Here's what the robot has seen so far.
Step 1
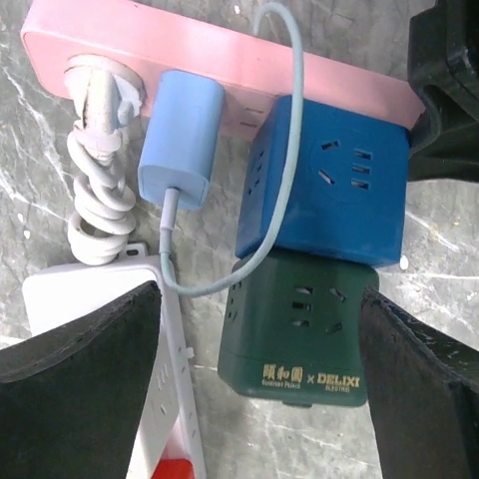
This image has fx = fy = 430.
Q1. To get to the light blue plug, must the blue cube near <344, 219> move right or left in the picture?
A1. left

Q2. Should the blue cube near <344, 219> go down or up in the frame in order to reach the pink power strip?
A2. up

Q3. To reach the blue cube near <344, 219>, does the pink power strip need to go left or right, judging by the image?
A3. right

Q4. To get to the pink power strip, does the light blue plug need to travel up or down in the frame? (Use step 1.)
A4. up

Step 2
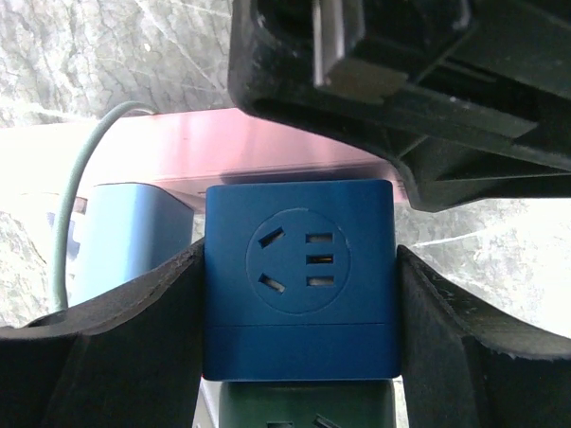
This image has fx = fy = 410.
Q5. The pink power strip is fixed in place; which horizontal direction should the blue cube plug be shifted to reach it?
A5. left

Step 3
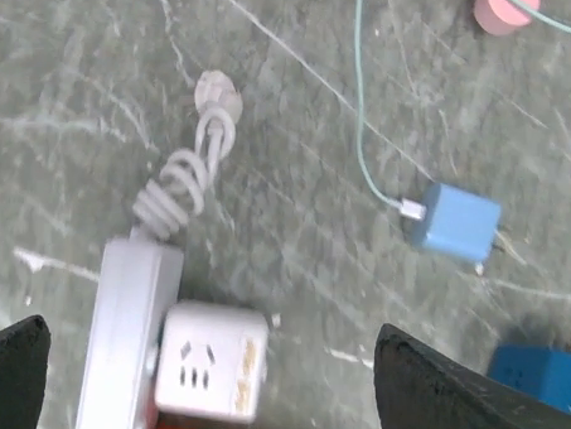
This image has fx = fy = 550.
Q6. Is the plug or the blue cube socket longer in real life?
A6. plug

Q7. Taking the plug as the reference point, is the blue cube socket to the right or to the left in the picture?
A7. right

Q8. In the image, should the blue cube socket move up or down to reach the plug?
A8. down

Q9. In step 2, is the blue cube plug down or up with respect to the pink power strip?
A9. down

